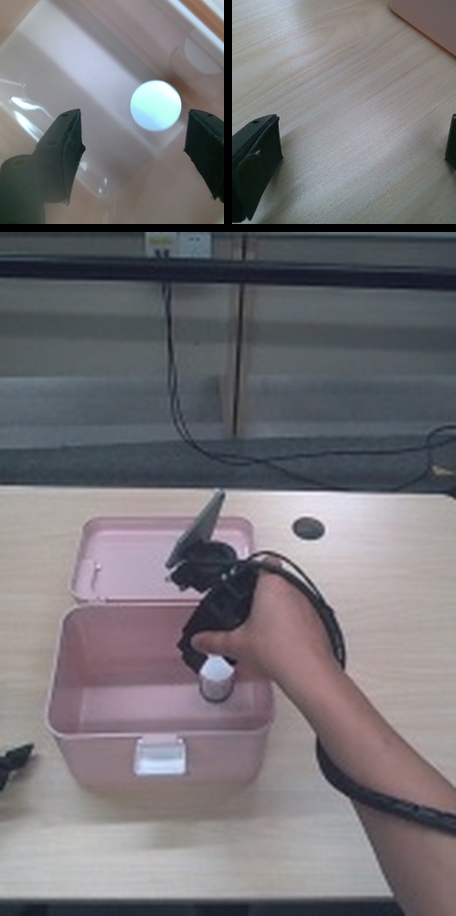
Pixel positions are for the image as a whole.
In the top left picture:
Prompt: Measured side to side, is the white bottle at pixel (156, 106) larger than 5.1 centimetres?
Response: No

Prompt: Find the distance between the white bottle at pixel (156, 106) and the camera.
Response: 16.0 centimetres

